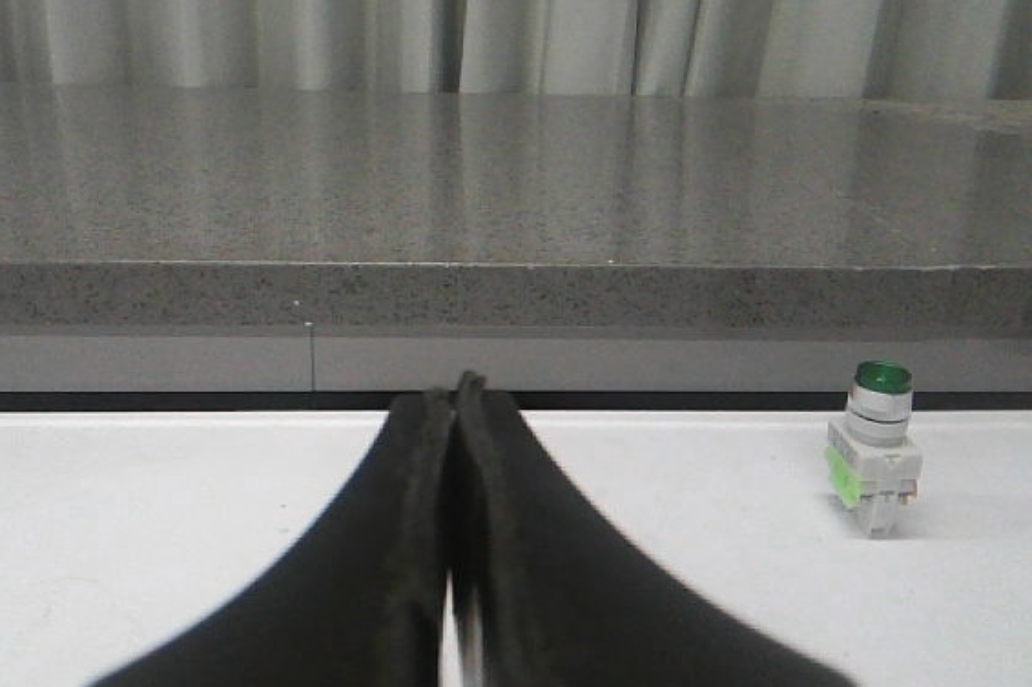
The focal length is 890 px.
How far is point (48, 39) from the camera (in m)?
1.080
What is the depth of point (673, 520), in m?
0.443
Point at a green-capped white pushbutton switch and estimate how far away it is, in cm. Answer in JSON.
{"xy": [872, 458], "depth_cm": 41.6}
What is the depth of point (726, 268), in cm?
51.2
